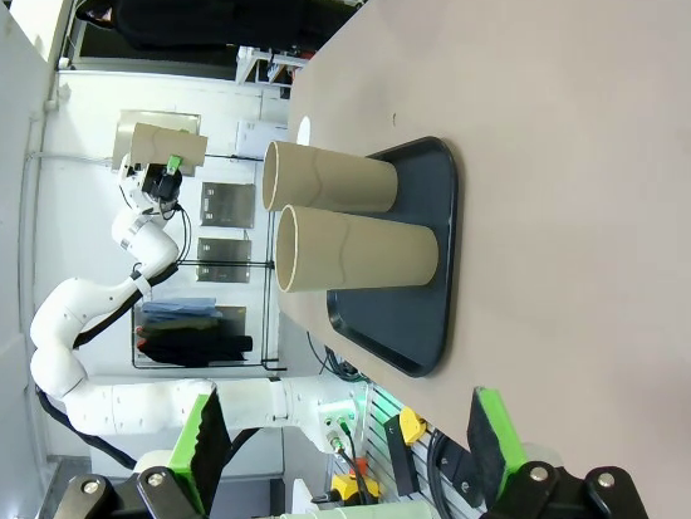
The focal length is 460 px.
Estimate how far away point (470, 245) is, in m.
0.428
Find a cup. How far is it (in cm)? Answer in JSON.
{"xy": [303, 175], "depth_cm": 50.3}
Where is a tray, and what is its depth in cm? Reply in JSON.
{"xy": [401, 324], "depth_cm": 54.4}
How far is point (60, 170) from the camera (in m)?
3.689
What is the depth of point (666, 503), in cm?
20.8
